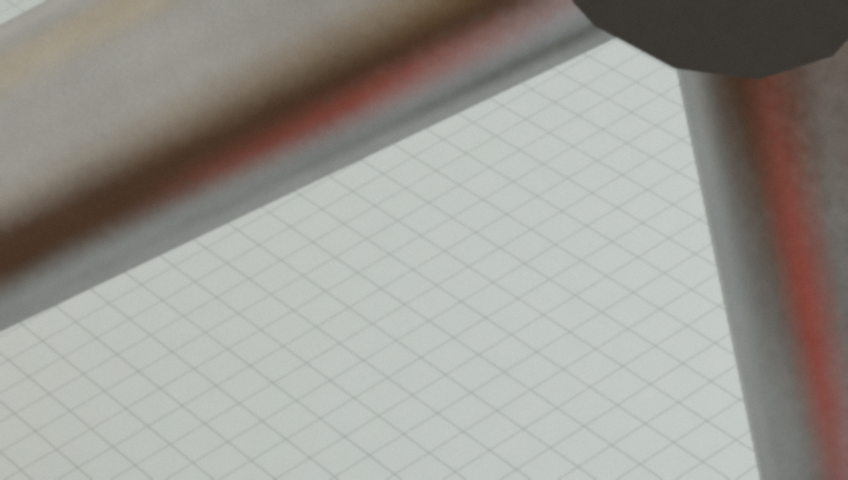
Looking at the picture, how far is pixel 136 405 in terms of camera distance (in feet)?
3.974

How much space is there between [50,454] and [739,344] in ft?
1.401

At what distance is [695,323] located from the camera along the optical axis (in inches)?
46.90

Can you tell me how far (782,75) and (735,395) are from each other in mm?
399

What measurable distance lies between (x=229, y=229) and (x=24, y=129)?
49.2 centimetres

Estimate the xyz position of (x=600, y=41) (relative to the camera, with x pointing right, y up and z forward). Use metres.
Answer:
(0.045, 0.051, 0.781)

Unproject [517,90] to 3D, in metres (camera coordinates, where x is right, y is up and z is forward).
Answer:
(0.041, 0.066, 1.347)

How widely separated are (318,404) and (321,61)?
0.428 metres

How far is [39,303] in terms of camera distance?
845 millimetres

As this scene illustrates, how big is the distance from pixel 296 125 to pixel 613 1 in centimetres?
9.2

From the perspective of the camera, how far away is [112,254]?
825 millimetres

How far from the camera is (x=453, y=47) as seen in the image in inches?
30.36

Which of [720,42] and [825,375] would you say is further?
[825,375]

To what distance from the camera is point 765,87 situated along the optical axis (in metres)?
0.770

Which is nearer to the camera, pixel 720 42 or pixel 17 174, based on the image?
pixel 720 42

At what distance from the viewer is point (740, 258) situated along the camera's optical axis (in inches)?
32.10

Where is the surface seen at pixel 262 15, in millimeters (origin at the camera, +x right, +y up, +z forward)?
(-41, 57, 779)

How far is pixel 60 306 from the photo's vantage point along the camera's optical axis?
4.184 feet

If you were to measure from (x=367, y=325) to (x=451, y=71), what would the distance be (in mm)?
457

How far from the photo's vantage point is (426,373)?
3.922 ft
